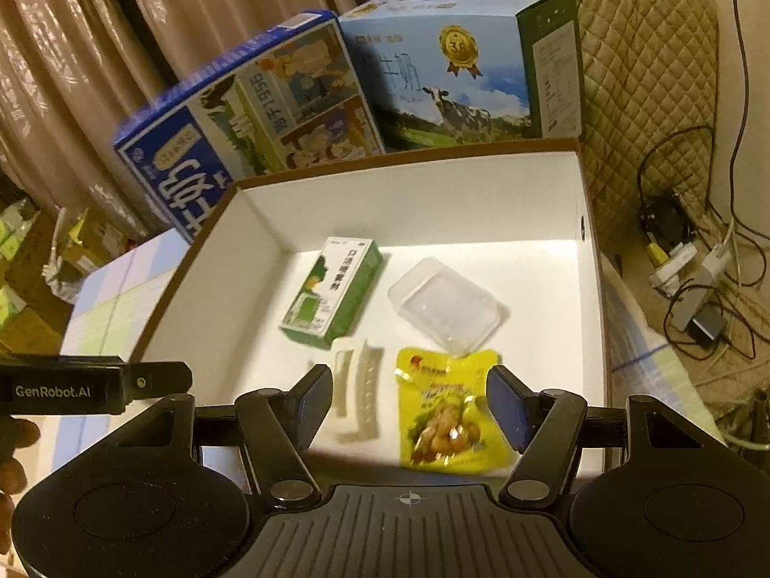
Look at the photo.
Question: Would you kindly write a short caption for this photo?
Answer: Gripper reaching toward items in a white box

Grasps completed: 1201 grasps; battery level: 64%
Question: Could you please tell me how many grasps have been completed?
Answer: A total of 1201 grasps have been completed.

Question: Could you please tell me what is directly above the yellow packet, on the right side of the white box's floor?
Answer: A clear plastic container

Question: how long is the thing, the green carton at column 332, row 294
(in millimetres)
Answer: 119mm.

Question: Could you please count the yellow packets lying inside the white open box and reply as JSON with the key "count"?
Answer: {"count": 1}

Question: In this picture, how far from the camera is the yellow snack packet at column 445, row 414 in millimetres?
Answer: 283mm.

